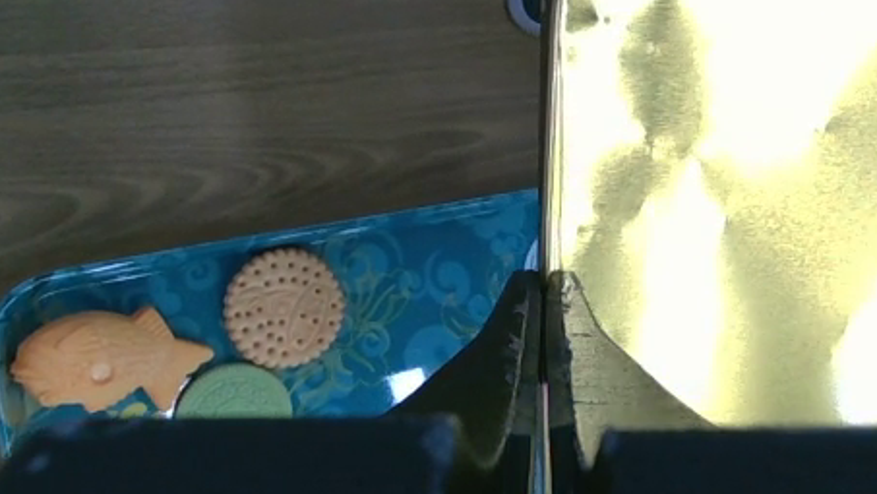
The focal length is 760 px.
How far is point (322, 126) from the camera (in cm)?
33.5
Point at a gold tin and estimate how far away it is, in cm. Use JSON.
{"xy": [823, 107], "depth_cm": 17.0}
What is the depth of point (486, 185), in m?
0.377
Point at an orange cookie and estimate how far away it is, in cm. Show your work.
Position in the image: (285, 299)
Endpoints: (284, 248), (284, 367)
Size in the image = 367 - 248 = 119 px
Actual size: about 4.8 cm
Distance = focal length * actual size / size in the image = 760 * 4.8 / 119 = 30.7 cm
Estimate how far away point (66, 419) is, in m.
0.273
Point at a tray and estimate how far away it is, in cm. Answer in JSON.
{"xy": [423, 272], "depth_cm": 35.3}
